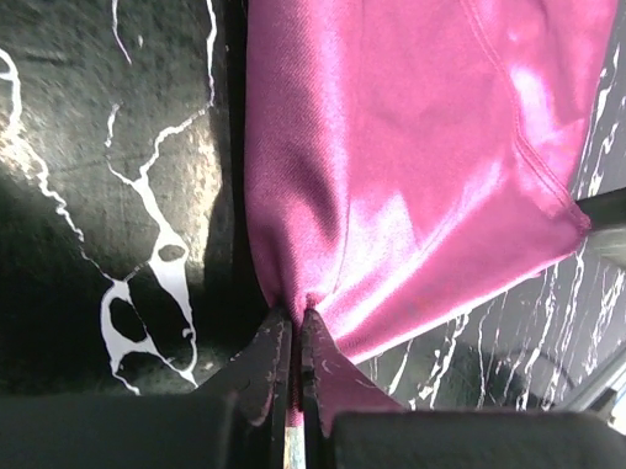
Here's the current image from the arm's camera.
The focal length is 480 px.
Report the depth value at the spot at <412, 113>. about 16.7 cm
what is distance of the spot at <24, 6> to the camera about 8.8 cm
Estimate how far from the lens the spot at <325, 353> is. about 10.5 cm
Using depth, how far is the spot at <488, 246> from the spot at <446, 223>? about 3.8 cm
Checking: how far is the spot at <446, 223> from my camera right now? about 19.3 cm
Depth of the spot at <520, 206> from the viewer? about 23.1 cm
